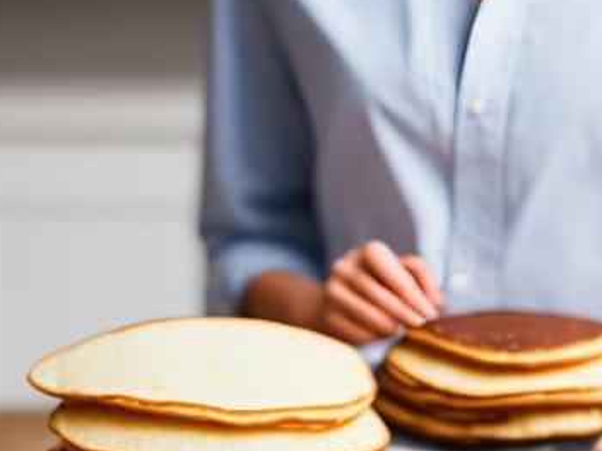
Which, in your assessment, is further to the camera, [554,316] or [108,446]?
[554,316]

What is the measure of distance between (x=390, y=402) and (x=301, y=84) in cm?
42

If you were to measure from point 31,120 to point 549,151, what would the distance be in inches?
87.6

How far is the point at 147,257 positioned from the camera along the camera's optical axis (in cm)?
372

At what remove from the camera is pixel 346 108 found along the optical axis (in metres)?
1.66

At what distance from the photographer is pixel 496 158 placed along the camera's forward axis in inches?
64.3

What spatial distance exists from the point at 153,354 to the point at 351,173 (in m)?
0.53

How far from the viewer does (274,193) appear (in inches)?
72.3

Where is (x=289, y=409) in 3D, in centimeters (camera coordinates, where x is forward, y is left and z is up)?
(116, 1, -12)

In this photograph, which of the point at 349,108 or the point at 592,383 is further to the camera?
the point at 349,108

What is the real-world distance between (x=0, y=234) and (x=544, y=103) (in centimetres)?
229

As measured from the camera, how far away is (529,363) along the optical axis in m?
1.35

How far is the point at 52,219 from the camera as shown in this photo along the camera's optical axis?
12.2 ft

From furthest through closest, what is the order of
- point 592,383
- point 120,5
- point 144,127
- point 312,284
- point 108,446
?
point 120,5, point 144,127, point 312,284, point 592,383, point 108,446

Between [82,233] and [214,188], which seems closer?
[214,188]

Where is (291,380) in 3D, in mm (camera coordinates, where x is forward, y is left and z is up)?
(1194, 6, -104)

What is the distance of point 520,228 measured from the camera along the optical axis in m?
1.64

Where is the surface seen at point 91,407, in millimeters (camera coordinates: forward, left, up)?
(1199, 140, -122)

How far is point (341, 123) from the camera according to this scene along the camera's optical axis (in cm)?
167

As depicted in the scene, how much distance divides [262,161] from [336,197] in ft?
0.41

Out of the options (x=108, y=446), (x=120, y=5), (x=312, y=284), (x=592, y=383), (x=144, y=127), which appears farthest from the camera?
(x=120, y=5)

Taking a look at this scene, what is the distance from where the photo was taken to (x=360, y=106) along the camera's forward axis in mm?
1650

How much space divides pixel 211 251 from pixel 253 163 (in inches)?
4.4
